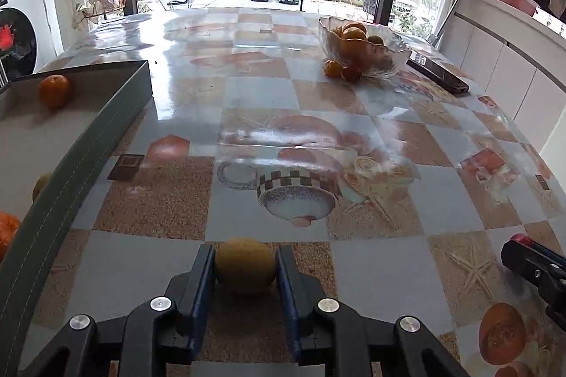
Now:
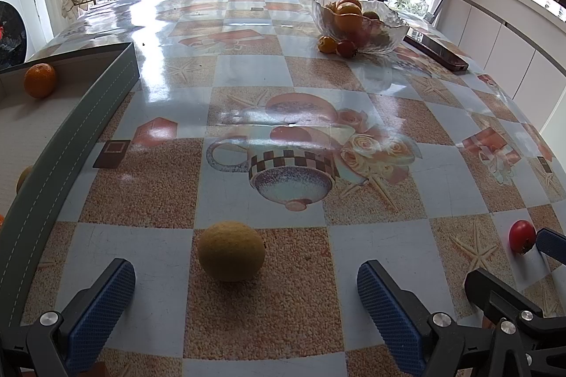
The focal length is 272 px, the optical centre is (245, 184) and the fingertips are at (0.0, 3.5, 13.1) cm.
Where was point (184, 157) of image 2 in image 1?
[196, 174]
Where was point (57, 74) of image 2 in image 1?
[71, 87]
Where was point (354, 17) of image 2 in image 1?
[359, 42]
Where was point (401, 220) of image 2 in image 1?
[400, 236]
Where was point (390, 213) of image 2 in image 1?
[389, 229]
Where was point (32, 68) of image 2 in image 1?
[48, 79]
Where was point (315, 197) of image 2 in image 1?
[319, 214]
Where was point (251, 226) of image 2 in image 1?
[260, 240]
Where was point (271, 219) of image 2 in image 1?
[277, 234]
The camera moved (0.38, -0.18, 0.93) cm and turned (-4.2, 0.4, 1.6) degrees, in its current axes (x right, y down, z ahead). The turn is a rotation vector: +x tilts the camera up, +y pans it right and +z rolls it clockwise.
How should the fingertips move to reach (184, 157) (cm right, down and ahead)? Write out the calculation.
In image 1: (196, 174)
Lens distortion: small
With the camera's turn undone = (196, 174) rotated by (4.2, -0.4, -1.6) degrees = (193, 155)
Parallax in x = 193 − 184 = 9 px, too small to triangulate
Depth by eye ≈ 15.6 cm
Right of the camera = (x − centre x) × depth ÷ focal length = (184 − 245) × 15.6 ÷ 272 = -3.5 cm
Down from the camera = (y − centre y) × depth ÷ focal length = (157 − 184) × 15.6 ÷ 272 = -1.5 cm
Offset = (right, down, depth) − fingertips = (-3.5, -1.5, 15.6) − (0.0, 3.5, 13.1) = (-3.5, -5.0, 2.5) cm
Between the fingers? no
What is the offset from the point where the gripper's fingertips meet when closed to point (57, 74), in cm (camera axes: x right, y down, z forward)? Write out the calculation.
In image 1: (71, 87)
Lens distortion: too large to triangulate
Depth by eye ≈ 20.7 cm
Right of the camera ≈ -18.8 cm
Down from the camera ≈ -11.0 cm
Offset = (right, down, depth) − fingertips = (-18.8, -11.0, 20.7) − (0.0, 3.5, 13.1) = (-18.8, -14.5, 7.6) cm
Between the fingers? no
